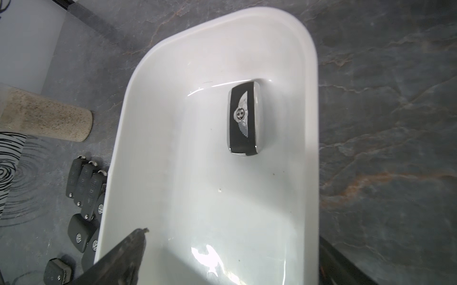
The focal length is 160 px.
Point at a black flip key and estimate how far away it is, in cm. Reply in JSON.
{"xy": [81, 230], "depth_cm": 23.8}
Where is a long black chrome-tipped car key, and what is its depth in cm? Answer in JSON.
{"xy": [78, 162], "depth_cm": 27.8}
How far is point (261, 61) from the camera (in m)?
0.147
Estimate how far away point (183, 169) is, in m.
0.188
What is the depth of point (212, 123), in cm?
17.9
